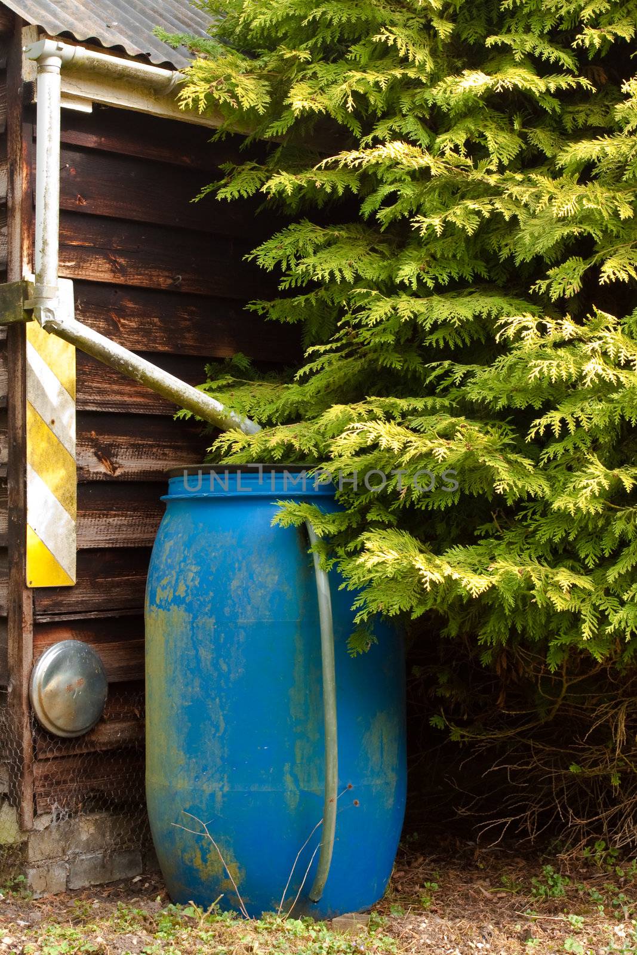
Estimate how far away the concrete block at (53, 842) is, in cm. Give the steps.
Edge pixels: (27, 841), (78, 832)
Real size ≈ 18.1 cm
Size in the image = √((78 − 27)² + (841 − 832)²) = 52 px
Focal length ≈ 980 px
Depth = focal length × real size / size in the image = 980 × 18.1 / 52 = 341.1 cm
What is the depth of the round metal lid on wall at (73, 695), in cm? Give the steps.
Edge pixels: (68, 639), (68, 738)
Real size ≈ 34.5 cm
Size in the image = 738 − 639 = 99 px
Depth = focal length × real size / size in the image = 980 × 34.5 / 99 = 341.5 cm
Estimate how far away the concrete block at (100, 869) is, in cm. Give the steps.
Edge pixels: (68, 874), (142, 859)
Real size ≈ 27.4 cm
Size in the image = √((142 − 68)² + (874 − 859)²) = 76 px
Depth = focal length × real size / size in the image = 980 × 27.4 / 76 = 353.3 cm
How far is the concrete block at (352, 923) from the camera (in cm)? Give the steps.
Edge pixels: (329, 923), (369, 923)
Real size ≈ 12.5 cm
Size in the image = 369 − 329 = 40 px
Depth = focal length × real size / size in the image = 980 × 12.5 / 40 = 306.2 cm
